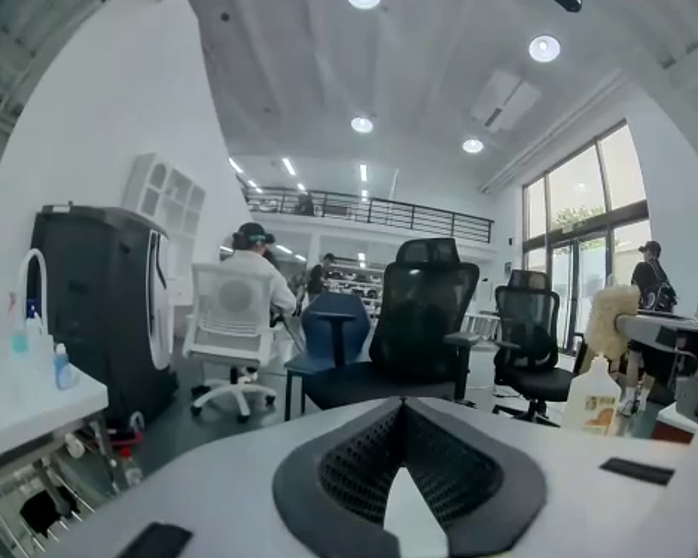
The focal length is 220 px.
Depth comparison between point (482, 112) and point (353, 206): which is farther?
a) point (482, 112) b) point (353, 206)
b
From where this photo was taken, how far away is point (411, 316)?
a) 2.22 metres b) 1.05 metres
b
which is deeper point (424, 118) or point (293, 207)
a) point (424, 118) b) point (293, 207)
b
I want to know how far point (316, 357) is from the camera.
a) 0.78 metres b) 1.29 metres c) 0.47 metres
b
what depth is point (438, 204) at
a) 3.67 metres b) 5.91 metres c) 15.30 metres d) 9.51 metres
b
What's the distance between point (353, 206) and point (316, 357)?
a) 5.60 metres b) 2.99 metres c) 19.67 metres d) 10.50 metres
a
